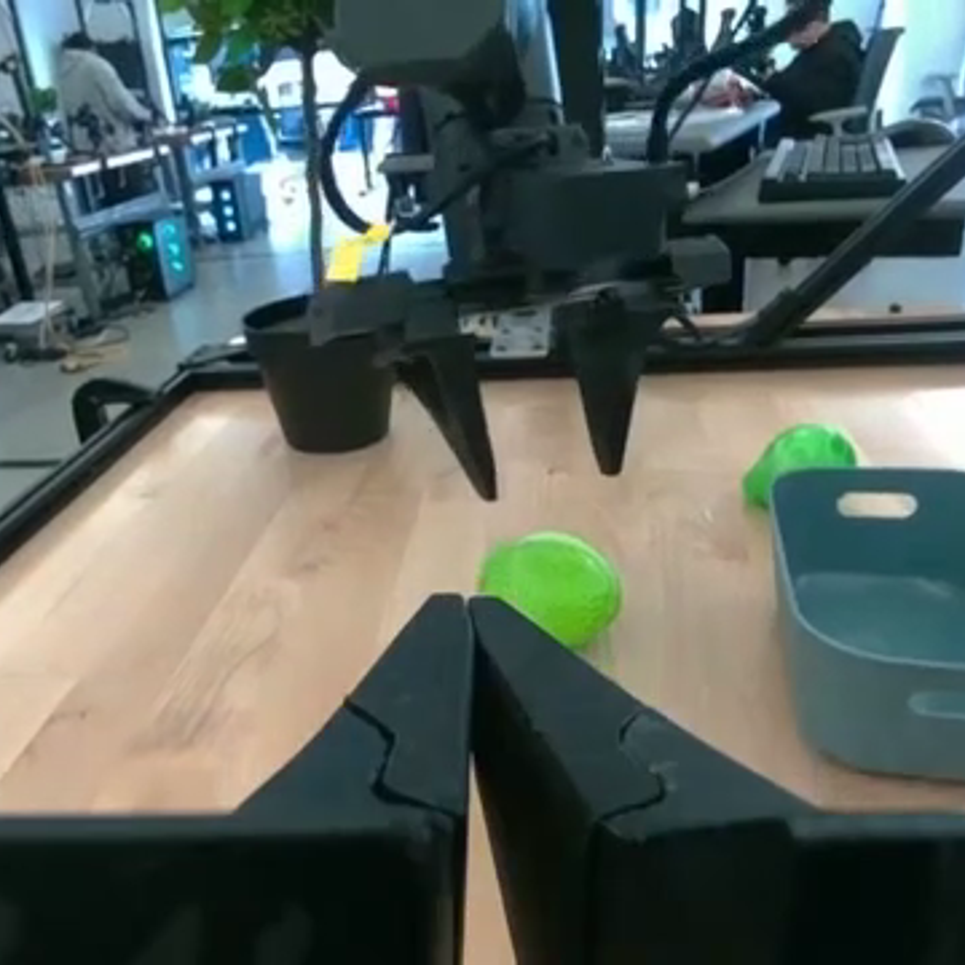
- With pixel x growing to the right, is the shallow teal plastic tupperware near (x=952, y=684)'s x-coordinate smaller or larger than the gripper's in the camera image?
- Larger.
- Annotating this image, I draw a line starting at the shallow teal plastic tupperware near (x=952, y=684) and ending at the gripper. Does it head left or right?
- Left.
